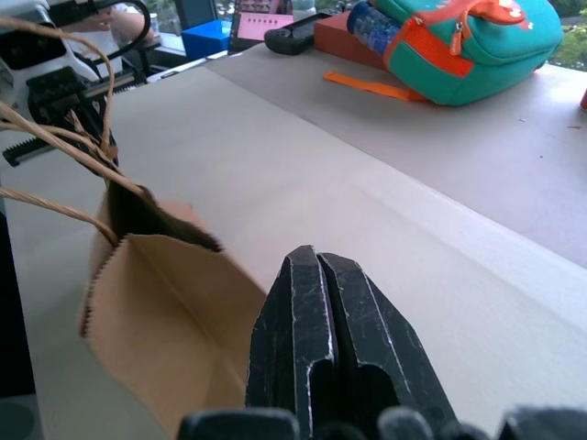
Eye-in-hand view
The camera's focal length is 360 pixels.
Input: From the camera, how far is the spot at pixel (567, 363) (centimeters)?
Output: Close to 23.5cm.
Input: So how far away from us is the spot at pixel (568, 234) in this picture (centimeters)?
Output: 31.1cm from the camera.
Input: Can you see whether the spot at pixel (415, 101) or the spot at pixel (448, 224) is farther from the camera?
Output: The farther one is the spot at pixel (415, 101).
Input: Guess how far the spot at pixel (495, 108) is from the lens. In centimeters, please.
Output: The depth is 47.1cm.
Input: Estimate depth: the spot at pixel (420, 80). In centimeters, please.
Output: Estimated at 45.6cm.
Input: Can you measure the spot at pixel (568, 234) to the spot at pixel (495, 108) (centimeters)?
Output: Looks like 22.8cm.
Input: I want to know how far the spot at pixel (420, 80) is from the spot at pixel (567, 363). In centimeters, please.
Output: I'd say 35.1cm.
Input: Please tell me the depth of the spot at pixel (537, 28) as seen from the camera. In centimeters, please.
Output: Close to 43.9cm.
